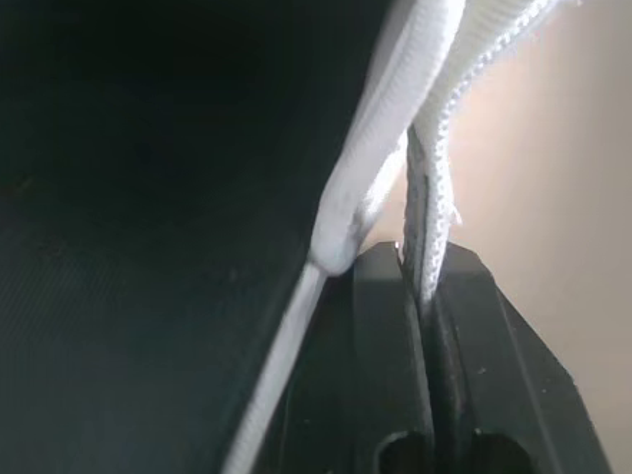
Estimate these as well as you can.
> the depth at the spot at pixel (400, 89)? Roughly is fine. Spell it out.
Six centimetres
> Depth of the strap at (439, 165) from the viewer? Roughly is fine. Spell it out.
Seven centimetres
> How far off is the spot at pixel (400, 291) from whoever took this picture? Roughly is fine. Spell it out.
Seven centimetres
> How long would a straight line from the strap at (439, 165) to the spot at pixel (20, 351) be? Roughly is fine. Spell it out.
Six centimetres
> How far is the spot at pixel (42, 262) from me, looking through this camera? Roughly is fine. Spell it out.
Eight centimetres
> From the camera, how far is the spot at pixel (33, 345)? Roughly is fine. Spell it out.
Eight centimetres
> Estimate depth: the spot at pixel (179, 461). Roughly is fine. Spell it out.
Seven centimetres
